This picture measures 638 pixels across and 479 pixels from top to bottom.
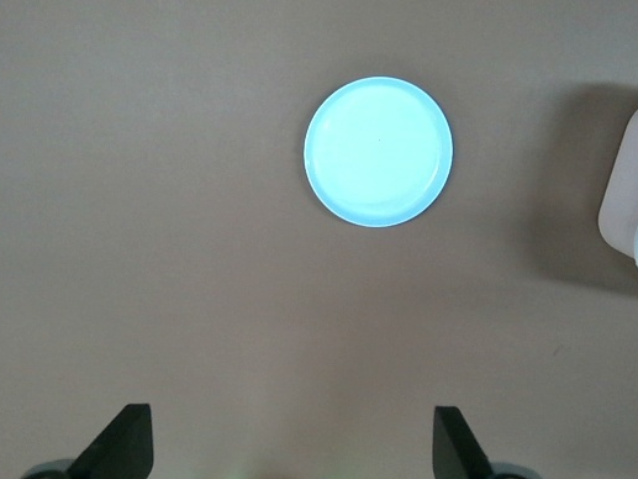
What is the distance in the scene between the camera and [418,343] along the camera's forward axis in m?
0.669

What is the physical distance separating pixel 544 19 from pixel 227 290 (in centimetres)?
53.0

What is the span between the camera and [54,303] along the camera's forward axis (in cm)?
68.5

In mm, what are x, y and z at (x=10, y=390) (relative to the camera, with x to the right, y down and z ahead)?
(-470, 231, 720)

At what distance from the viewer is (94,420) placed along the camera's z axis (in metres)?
0.723

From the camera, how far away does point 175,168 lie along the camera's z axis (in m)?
0.636

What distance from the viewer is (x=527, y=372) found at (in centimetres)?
67.0

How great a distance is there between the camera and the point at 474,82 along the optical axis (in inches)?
23.40

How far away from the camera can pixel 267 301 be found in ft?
2.192

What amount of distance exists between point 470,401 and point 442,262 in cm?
21.5

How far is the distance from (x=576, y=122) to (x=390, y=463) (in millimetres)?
543

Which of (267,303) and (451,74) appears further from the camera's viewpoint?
(267,303)

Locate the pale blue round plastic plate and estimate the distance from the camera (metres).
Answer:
[378, 149], 0.611 metres

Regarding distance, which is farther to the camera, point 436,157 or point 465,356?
point 465,356

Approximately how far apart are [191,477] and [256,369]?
0.216m

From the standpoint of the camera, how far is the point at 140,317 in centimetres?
68.3

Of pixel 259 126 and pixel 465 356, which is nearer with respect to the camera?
pixel 259 126

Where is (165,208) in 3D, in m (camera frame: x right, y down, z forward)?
(-0.207, -0.042, 0.648)
